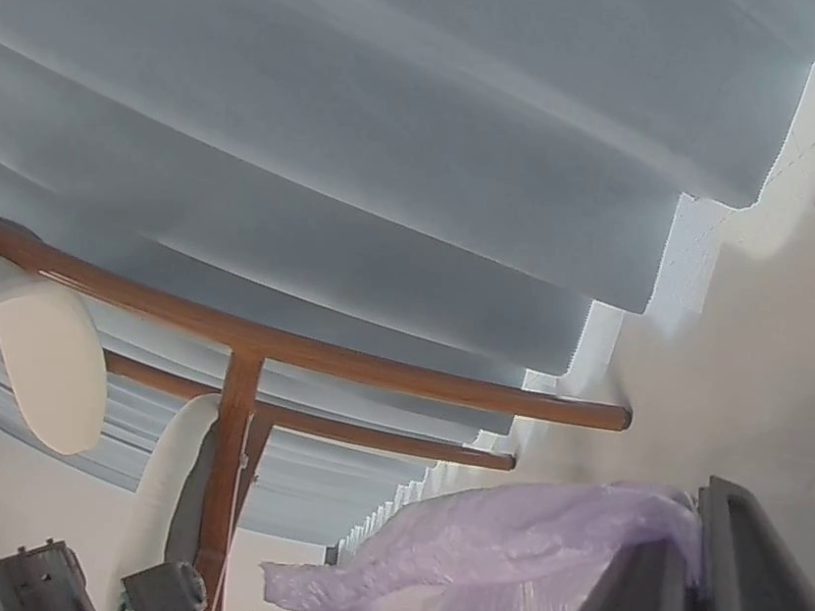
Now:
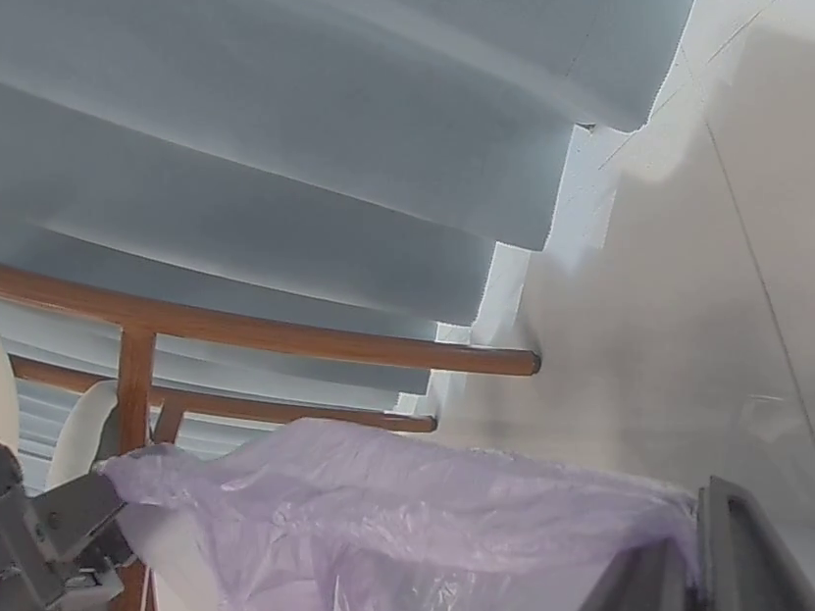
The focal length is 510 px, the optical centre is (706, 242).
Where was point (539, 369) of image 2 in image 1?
[629, 425]
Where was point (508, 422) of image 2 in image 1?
[591, 470]
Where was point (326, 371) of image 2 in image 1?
[412, 401]
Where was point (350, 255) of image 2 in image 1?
[452, 297]
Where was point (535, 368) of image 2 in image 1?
[625, 424]
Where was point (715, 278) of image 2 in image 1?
out of view
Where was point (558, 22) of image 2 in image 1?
[677, 98]
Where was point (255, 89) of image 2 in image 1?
[381, 137]
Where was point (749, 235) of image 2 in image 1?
out of view
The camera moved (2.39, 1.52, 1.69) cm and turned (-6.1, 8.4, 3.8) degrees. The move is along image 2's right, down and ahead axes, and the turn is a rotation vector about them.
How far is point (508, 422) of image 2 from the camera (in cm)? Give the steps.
In image 1: (591, 470)
Lens distortion: too large to triangulate
Depth by eye ≈ 53.0 cm
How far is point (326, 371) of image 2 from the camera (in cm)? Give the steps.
In image 1: (412, 401)
Lens distortion: too large to triangulate
Depth by eye ≈ 63.1 cm
